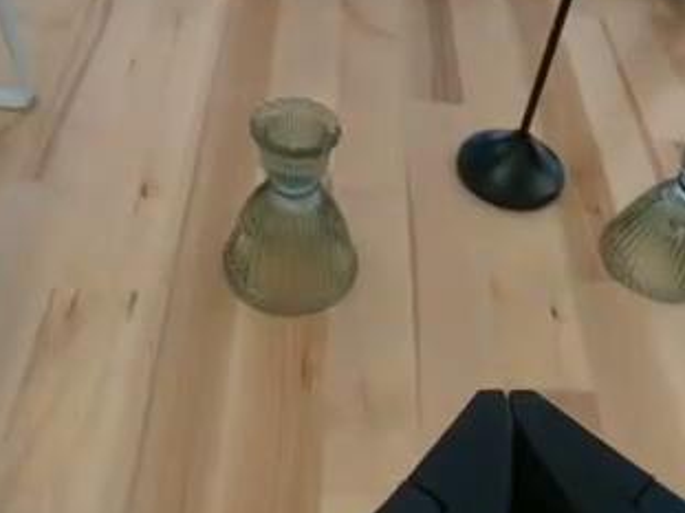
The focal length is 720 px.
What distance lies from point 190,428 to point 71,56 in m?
0.296

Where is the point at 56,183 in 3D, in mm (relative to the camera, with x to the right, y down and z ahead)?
(-157, -39, 427)

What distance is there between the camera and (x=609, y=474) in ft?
0.234

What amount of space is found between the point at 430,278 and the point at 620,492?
33.3 cm

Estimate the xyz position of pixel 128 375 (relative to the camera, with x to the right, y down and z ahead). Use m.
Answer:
(-0.098, 0.056, 0.346)

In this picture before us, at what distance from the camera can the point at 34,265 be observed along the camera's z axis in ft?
1.269

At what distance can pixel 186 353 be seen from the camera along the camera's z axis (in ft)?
1.166

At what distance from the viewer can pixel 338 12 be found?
22.82 inches

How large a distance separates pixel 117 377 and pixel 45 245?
0.094m

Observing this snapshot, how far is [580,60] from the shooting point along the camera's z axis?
1.864 feet

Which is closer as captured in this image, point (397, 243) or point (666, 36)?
point (397, 243)

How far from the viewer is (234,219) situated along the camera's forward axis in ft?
1.376

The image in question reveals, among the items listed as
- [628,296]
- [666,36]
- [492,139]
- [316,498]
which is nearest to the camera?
[316,498]

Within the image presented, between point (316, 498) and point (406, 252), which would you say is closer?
point (316, 498)

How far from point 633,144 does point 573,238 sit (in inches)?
4.75

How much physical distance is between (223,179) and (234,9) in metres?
0.190

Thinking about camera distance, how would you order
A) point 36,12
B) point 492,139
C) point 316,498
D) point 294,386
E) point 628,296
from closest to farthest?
point 316,498
point 294,386
point 628,296
point 492,139
point 36,12

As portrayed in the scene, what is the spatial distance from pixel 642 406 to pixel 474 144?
7.91 inches

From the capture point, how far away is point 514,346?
0.370 m

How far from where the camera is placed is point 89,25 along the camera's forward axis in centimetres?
53.4

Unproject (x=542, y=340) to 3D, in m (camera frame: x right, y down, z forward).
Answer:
(0.109, 0.045, 0.374)

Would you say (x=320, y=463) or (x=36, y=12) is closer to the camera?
(x=320, y=463)

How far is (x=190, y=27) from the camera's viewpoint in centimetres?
54.5
